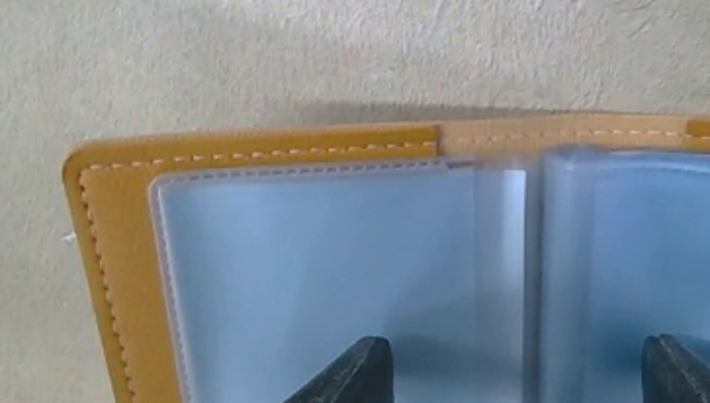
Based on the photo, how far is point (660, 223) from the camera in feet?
0.441

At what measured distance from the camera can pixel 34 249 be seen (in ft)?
0.671

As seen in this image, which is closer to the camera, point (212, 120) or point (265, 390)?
point (265, 390)

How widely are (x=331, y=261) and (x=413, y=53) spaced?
4.0 centimetres

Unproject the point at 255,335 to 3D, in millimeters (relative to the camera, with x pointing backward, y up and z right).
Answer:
(-151, -23, -17)

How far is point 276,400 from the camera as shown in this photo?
156 mm

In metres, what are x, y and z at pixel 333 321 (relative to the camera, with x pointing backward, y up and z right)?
(-0.150, -0.021, -0.003)

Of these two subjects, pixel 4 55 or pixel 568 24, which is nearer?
pixel 568 24

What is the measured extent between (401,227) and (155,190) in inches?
1.55

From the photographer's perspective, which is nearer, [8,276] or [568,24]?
[568,24]

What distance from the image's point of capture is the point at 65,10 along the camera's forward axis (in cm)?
18.3

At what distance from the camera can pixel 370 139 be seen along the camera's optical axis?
142 millimetres

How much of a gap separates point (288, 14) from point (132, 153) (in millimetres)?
40

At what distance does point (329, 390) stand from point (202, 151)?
0.047m

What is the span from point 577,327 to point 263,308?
0.178 feet

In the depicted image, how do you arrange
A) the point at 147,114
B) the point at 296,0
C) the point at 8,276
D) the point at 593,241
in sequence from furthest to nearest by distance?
1. the point at 8,276
2. the point at 147,114
3. the point at 296,0
4. the point at 593,241

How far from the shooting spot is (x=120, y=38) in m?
0.179

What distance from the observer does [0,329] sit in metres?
0.216

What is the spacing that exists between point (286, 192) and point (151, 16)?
5.3 cm

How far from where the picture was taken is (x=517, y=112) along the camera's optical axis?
0.488ft

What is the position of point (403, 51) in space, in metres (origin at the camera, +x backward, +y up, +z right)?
(-0.155, 0.026, 0.009)

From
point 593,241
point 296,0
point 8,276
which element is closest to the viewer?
point 593,241

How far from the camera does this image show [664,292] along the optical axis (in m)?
0.137
